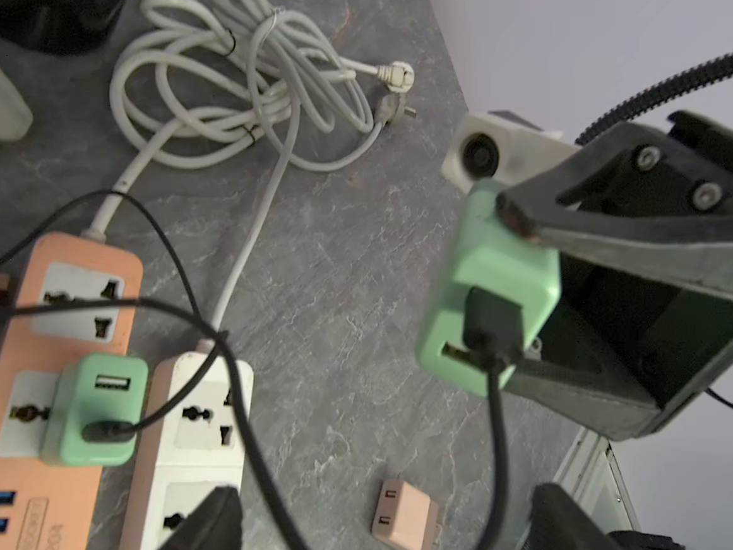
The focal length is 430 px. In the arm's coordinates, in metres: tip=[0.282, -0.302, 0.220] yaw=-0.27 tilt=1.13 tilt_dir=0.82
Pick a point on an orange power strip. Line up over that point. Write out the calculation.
Orange power strip: pixel (76, 486)
Where the gripper would land: (115, 501)
Error right in the image ~ -0.026 m
Error up in the image ~ 0.006 m
Image right, in the arm's axes = (cos(yaw), sin(yaw)) = (cos(-0.27), sin(-0.27)) = (0.964, -0.267)
Image up, in the arm's axes = (-sin(yaw), cos(yaw)) = (0.267, 0.964)
Move = error right * image right + error up * image up = -0.026 * (0.964, -0.267) + 0.006 * (0.267, 0.964) = (-0.023, 0.013) m
Goal = tip + move = (0.282, -0.302) + (-0.023, 0.013) = (0.259, -0.289) m
Length of the move = sqrt((-0.023)**2 + 0.013**2) = 0.026 m
Already lined up (within 0.02 m)? 0.026 >= 0.02, so no
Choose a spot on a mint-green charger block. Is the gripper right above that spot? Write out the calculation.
Mint-green charger block: pixel (477, 259)
Where the gripper would land: (115, 501)
Error right in the image ~ -0.001 m
Error up in the image ~ 0.046 m
Image right, in the arm's axes = (cos(yaw), sin(yaw)) = (cos(-0.27), sin(-0.27)) = (0.964, -0.267)
Image up, in the arm's axes = (-sin(yaw), cos(yaw)) = (0.267, 0.964)
Move = error right * image right + error up * image up = -0.001 * (0.964, -0.267) + 0.046 * (0.267, 0.964) = (0.011, 0.045) m
Goal = tip + move = (0.282, -0.302) + (0.011, 0.045) = (0.293, -0.257) m
Length of the move = sqrt(0.011**2 + 0.045**2) = 0.046 m
Lined up (within 0.02 m)? 0.046 >= 0.02, so no
